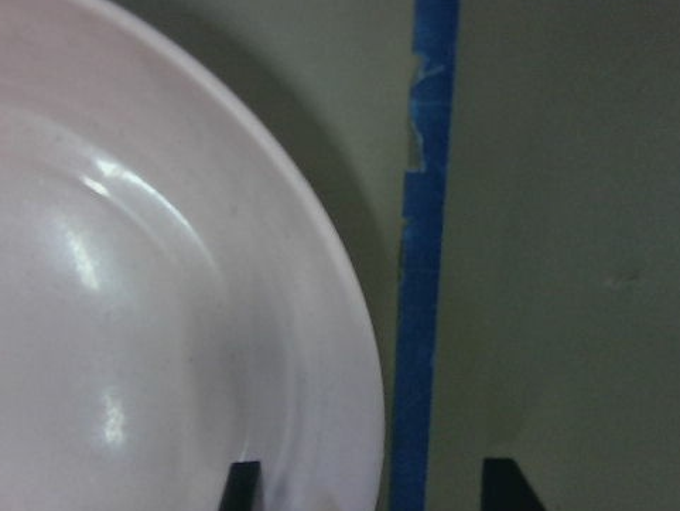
From the camera's point of view, which is nearer: the spot at pixel column 629, row 402 or the spot at pixel column 359, row 329?

spot at pixel column 359, row 329

What distance separates the spot at pixel column 380, row 357 from the camera? Give it in millimeters. Roughly is fine. Leave out the unit.

167

i need the depth for the spot at pixel column 402, row 67
Give it in millimeters. Roughly is fine. Leave out the unit.

149

For this image, determine the depth of the spot at pixel column 7, row 341. Give it in millimeters. Roughly is fine. Leave out the unit.

160

The spot at pixel column 37, row 47 from the spot at pixel column 7, row 341, distance? Give it in millimeters. Roughly is fine. Leave out the unit.

72

I'd like the distance from the camera to the spot at pixel column 37, row 47. Give it in millimeters. Roughly is fine. Leave out the unit.

136

